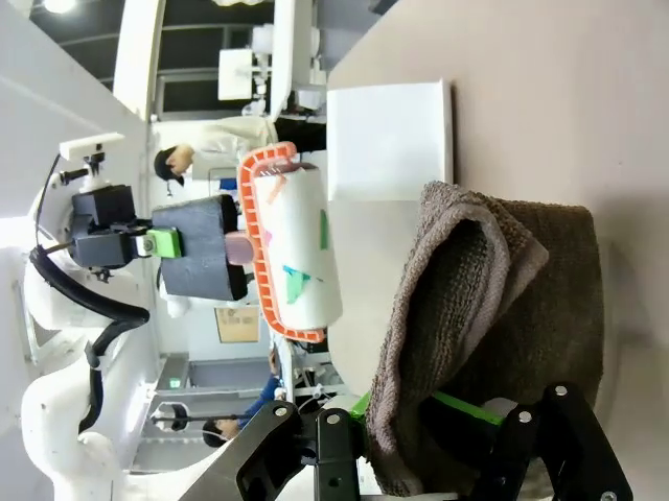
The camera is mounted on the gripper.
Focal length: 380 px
How far away does the spot at (257, 452) sit from the point where this was shot? Answer: ~9.4cm.
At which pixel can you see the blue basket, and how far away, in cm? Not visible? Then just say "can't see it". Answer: can't see it
Give a pixel on the cloth, and its distance along the optical axis in cm. Not visible? Then just say "can't see it". Answer: (502, 303), 11.1cm
